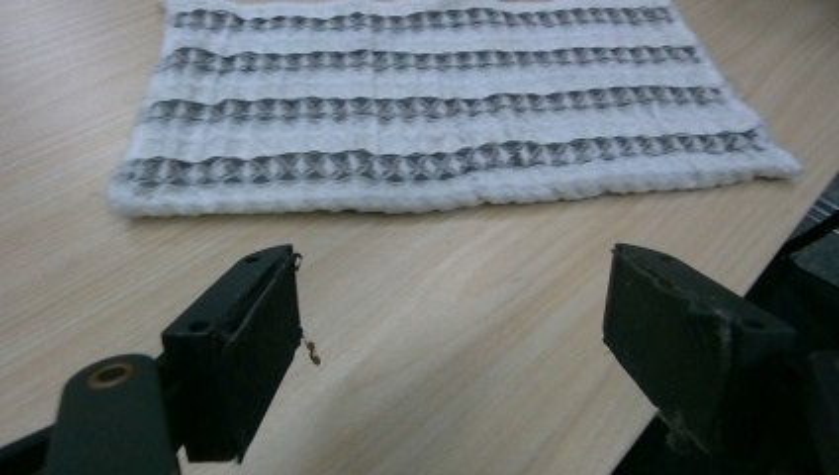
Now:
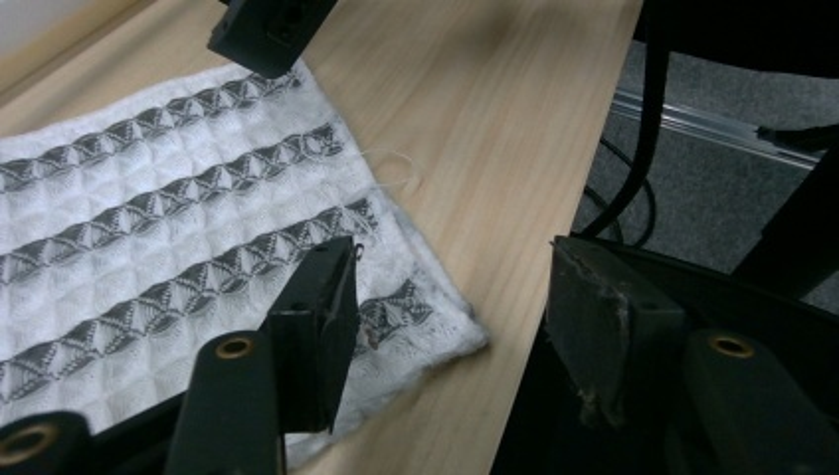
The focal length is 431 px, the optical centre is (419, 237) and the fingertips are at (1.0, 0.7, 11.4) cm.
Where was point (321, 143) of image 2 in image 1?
[685, 55]
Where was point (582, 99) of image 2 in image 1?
out of view
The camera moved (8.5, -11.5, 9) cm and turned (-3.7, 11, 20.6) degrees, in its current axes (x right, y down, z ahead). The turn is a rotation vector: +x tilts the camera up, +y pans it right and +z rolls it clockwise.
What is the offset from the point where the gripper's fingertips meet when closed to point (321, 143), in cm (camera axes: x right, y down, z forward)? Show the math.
Match in image 1: (685, 55)
Lens distortion: small
Corrected for the turn = (685, 55) rotated by (3.7, -11, -20.6) degrees = (511, -28)
Shift in x = 511 - 321 = 190 px
Pixels from centre = 511 - 419 = 92 px
Depth = (focal length * move right - pixels from centre * move ahead) / shift = (431 * 8.5 - 92 * 9) / 190 = (3663.5 - 828) / 190 = 2835.5 / 190 = 14.9 cm
Right of the camera = (x - centre x) * depth / focal length = (321 - 419) * 14.9 / 431 = -3.4 cm
Down from the camera = (y - centre y) * depth / focal length = (143 - 237) * 14.9 / 431 = -3.2 cm
From the fingertips = (right, down, depth) - fingertips = (-3.4, -3.2, 14.9) - (1.0, 0.7, 11.4) = (-4.4, -3.9, 3.5) cm
Between the fingers? no
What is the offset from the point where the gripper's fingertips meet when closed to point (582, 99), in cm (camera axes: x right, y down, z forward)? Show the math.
Match in image 1: out of view, so can't triangulate
Depth ≈ 16.6 cm
Right of the camera = (x - centre x) * depth / focal length = (582 - 419) * 16.6 / 431 = 6.3 cm
Down from the camera = (y - centre y) * depth / focal length = (99 - 237) * 16.6 / 431 = -5.3 cm
From the fingertips = (right, down, depth) - fingertips = (6.3, -5.3, 16.6) - (1.0, 0.7, 11.4) = (5.3, -6.0, 5.2) cm
Between the fingers? no
